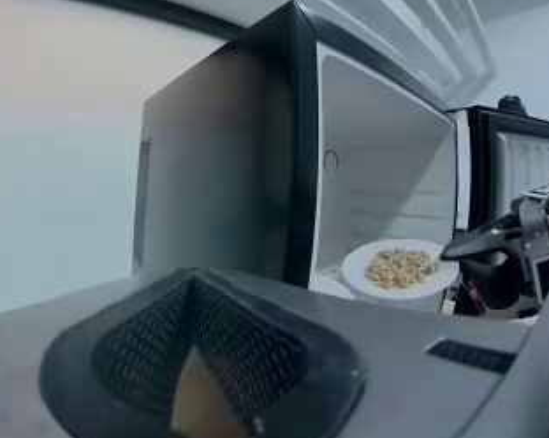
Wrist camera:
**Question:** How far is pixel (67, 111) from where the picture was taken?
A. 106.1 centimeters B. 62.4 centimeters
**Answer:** B.

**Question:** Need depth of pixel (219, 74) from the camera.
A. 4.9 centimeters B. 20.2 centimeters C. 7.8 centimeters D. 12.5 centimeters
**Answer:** B.

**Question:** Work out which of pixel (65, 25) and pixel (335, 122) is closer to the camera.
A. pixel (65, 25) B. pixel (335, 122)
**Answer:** B.

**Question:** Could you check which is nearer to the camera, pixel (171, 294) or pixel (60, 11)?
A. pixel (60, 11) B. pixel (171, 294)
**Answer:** B.

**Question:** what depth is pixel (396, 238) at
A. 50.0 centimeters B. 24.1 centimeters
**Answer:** A.

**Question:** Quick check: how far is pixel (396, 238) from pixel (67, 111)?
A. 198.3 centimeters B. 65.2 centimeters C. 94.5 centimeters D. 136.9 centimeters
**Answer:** C.

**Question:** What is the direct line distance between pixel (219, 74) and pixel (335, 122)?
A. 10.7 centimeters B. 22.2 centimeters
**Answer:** B.

